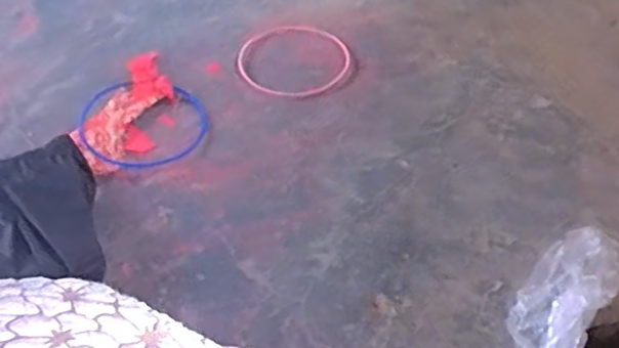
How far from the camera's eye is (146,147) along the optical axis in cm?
124.2

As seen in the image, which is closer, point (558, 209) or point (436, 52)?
point (558, 209)

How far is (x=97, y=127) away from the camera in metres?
1.269

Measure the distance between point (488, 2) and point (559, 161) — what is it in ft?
1.864

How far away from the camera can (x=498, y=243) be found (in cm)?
110.5

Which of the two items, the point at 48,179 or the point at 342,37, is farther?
the point at 342,37

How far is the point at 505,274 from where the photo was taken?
3.469ft

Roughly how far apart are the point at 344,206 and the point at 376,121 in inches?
9.01

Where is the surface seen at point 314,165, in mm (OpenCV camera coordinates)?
(9, -17, 1227)

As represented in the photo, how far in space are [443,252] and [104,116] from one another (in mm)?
716

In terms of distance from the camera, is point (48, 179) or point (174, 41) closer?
point (48, 179)

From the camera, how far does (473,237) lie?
1.118 m

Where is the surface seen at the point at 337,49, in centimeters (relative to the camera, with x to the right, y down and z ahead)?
(6.3, -27.7, 142.0)

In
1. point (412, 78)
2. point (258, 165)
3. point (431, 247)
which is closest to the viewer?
point (431, 247)

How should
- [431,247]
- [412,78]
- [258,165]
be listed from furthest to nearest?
[412,78] > [258,165] > [431,247]

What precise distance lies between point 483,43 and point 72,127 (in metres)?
0.927

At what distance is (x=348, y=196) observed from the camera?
1.182 metres

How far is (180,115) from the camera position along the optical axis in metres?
1.308

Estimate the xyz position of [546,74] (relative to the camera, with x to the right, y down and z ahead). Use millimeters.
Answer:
(516, -217, 1390)

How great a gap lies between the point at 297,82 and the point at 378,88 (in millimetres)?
176

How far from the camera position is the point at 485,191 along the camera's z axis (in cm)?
118.6

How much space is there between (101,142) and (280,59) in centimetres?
42.7

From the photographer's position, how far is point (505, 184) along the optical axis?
1.196m
